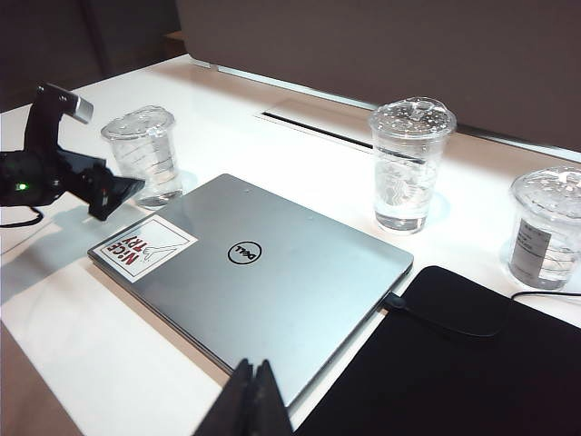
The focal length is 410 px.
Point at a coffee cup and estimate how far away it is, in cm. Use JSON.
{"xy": [143, 154], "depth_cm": 54.6}
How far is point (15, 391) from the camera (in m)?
0.375
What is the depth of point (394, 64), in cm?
75.8
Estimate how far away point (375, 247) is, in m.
0.481
